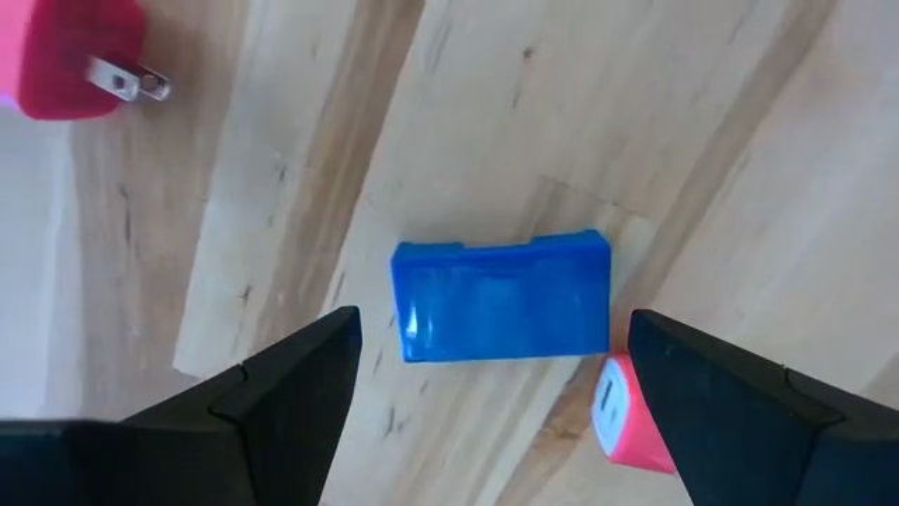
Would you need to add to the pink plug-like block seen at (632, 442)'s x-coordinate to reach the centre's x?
no

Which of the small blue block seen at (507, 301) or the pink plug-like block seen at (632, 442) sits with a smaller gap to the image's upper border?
the small blue block

